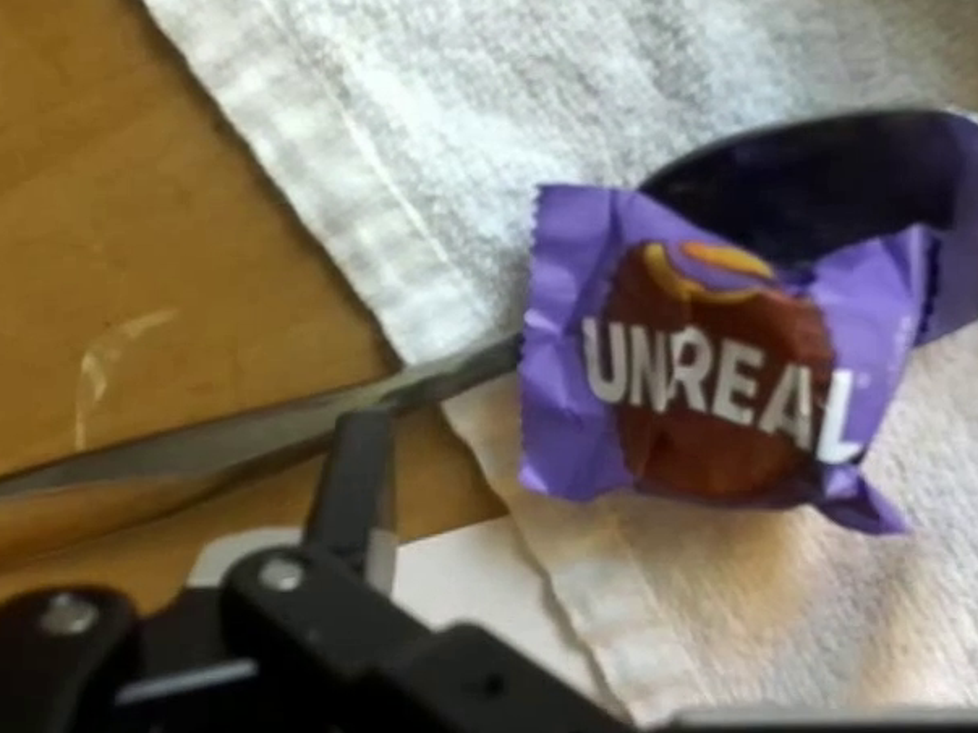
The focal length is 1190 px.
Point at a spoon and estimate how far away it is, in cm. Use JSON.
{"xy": [803, 186], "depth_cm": 16.0}
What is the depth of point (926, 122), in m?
0.153
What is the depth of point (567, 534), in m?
0.199
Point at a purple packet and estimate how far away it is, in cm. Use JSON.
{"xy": [710, 364], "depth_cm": 14.9}
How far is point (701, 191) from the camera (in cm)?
16.6
